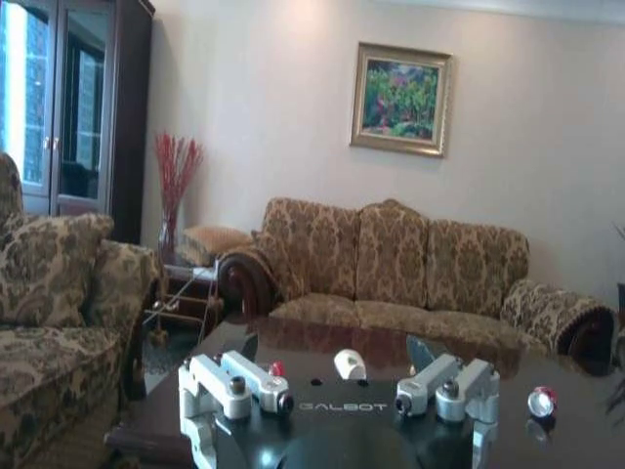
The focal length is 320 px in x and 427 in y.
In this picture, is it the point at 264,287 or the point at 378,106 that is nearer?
the point at 264,287

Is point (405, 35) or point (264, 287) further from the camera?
point (405, 35)

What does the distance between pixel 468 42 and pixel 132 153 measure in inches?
115.82

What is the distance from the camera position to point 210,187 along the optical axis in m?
2.83

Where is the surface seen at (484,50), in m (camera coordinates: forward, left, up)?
(2.693, -1.452, 1.180)

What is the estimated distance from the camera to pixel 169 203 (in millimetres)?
2632

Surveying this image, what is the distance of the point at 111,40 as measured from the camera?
2.41m

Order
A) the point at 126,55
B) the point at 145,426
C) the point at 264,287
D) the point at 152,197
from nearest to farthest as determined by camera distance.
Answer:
the point at 145,426 → the point at 264,287 → the point at 126,55 → the point at 152,197

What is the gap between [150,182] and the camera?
285.0 centimetres

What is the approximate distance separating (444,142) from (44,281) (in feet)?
8.95

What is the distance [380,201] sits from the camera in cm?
276.3

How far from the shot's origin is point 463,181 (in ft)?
8.93

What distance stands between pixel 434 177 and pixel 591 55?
1505 mm

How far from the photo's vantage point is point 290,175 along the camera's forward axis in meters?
2.80

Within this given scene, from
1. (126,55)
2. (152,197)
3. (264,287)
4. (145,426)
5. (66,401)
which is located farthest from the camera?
(152,197)

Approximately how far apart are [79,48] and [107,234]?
1737 mm

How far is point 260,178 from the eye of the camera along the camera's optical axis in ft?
9.21

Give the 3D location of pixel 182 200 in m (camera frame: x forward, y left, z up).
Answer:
(2.839, 1.192, 0.229)

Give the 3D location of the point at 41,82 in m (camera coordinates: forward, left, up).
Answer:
(2.472, 2.134, 0.887)

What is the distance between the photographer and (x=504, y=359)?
50.40 inches

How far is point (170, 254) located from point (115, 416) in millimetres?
1310

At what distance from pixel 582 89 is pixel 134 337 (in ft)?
11.58
